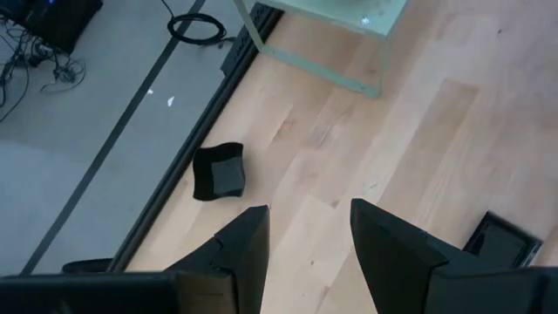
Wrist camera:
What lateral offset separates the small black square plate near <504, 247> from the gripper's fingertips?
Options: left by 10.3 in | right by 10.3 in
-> right by 10.3 in
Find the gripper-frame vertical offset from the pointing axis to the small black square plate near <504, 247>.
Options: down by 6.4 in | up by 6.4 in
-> down by 6.4 in
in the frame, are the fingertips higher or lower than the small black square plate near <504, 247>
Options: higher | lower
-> higher
